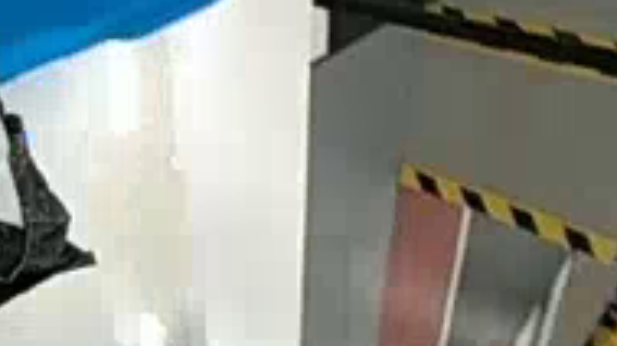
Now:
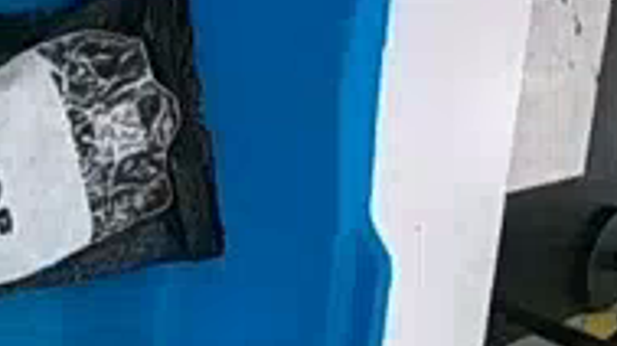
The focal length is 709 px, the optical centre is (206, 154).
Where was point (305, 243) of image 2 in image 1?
out of view
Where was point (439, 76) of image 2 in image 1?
out of view
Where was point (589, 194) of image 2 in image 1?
out of view
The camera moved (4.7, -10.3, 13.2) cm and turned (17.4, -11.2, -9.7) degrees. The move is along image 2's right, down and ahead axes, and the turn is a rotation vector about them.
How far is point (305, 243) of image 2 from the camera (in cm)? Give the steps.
In image 1: out of view, so can't triangulate
Depth ≈ 19.9 cm
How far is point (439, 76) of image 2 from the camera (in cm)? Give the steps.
In image 1: out of view, so can't triangulate
Depth ≈ 30.6 cm
